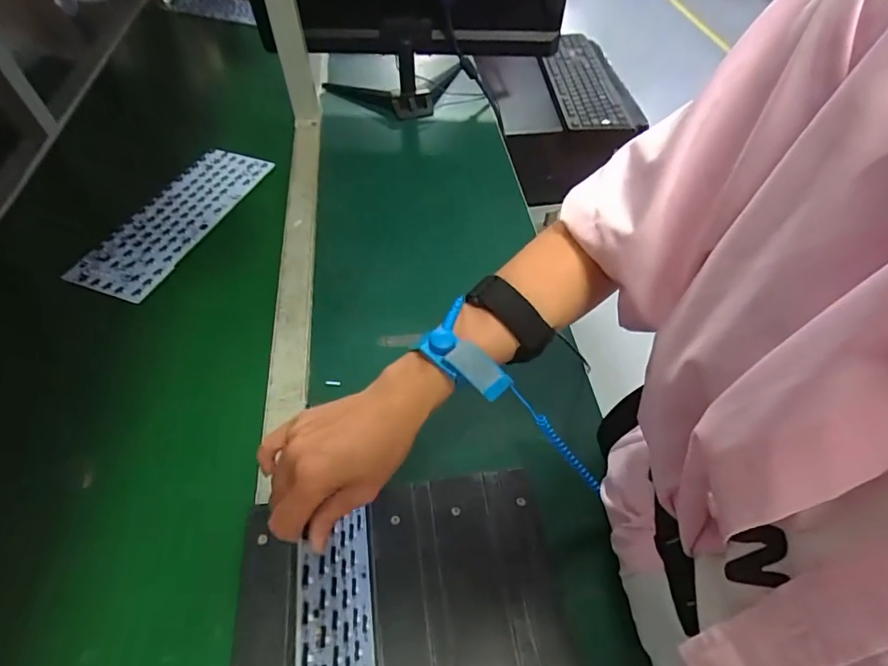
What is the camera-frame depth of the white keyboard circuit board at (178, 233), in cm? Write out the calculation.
Opposite edges: (98, 292), (249, 156)
Actual size across the view ≈ 28.8 cm
Apparent size = sqrt((249 - 98)^2 + (292 - 156)^2) = 203 px
Focal length ≈ 480 px
Depth = focal length * actual size / apparent size = 480 * 28.8 / 203 = 68.1 cm
